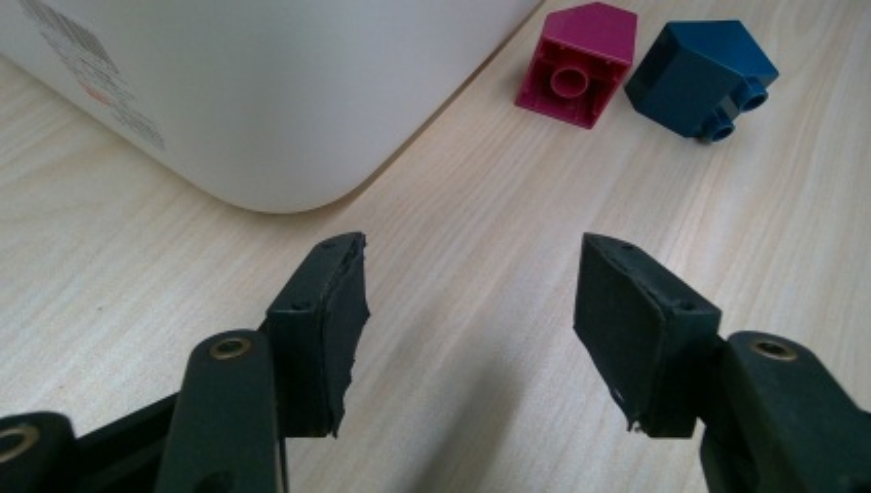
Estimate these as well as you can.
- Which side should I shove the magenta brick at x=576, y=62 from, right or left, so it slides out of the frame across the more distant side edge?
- right
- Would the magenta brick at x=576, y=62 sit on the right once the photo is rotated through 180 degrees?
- no
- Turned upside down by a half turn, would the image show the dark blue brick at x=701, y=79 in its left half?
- yes
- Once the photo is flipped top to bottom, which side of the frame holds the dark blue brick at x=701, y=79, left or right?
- right
